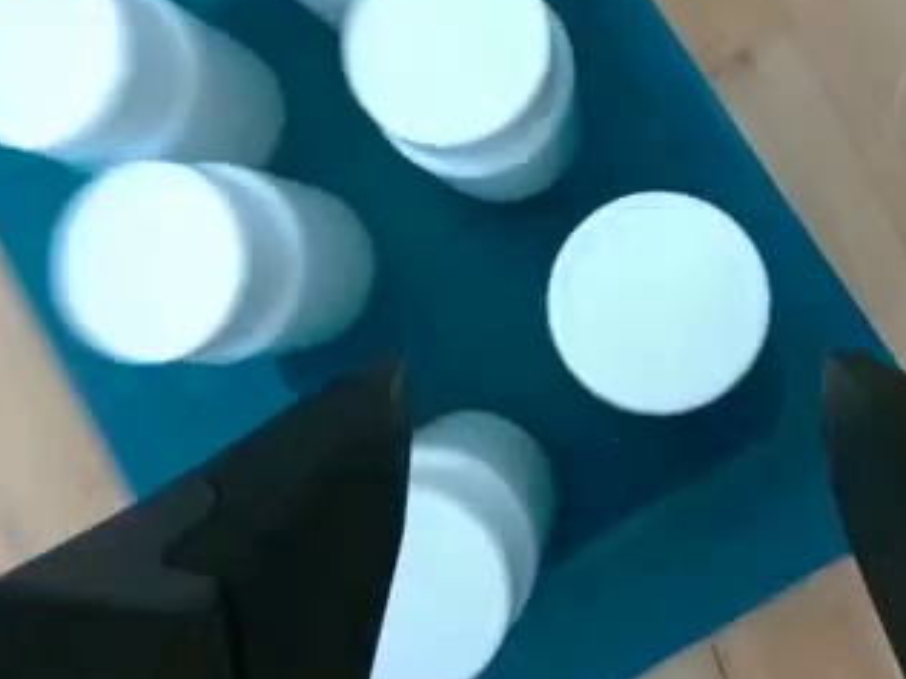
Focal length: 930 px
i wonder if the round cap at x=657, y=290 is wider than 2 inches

nope

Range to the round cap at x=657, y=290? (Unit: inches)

5.7

